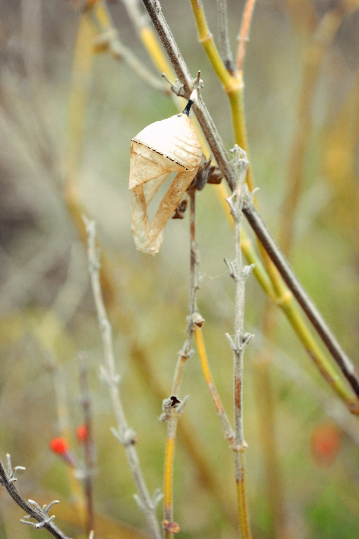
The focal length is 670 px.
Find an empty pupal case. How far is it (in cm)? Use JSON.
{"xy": [154, 171], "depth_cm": 11.5}
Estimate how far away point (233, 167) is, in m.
0.122
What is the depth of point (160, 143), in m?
0.113
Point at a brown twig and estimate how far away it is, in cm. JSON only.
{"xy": [177, 379], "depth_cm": 12.5}
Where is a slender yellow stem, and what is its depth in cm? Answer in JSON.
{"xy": [211, 384], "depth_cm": 12.6}
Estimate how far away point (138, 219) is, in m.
0.124
